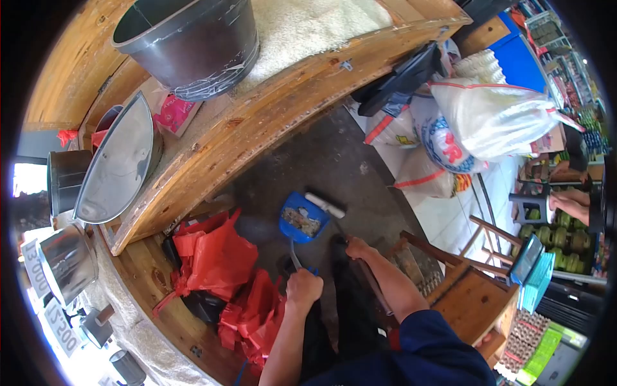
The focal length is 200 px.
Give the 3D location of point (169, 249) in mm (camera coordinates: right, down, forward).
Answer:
(-474, 158, 494)

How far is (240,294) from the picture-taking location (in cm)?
59.2

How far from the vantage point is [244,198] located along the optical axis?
1109mm

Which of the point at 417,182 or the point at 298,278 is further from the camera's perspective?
the point at 417,182

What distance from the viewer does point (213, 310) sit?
1.620 feet

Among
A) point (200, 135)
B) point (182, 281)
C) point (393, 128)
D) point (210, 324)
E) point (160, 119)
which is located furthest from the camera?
point (393, 128)

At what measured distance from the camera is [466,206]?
119.2cm

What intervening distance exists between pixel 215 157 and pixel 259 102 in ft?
0.568

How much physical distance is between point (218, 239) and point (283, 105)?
458 mm

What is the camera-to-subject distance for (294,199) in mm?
1111

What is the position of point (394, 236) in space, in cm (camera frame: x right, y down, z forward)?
(49.7, 22.9, 116.8)

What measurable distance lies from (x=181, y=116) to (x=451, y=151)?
0.874 m

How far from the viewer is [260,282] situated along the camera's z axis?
0.666 m

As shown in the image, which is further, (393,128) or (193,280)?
(393,128)

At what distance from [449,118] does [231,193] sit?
113.4cm

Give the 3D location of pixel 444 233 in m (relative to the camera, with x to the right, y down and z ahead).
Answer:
(0.892, 0.228, 1.156)

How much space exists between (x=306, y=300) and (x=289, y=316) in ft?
0.155

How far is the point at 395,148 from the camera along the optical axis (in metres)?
1.061

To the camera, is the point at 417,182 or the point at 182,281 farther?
the point at 417,182

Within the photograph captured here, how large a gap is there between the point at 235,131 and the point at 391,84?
0.590 meters

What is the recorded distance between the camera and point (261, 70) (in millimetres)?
275

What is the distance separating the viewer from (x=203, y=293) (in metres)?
0.488

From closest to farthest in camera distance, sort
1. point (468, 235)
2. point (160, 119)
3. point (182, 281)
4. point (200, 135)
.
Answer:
point (200, 135) < point (160, 119) < point (182, 281) < point (468, 235)
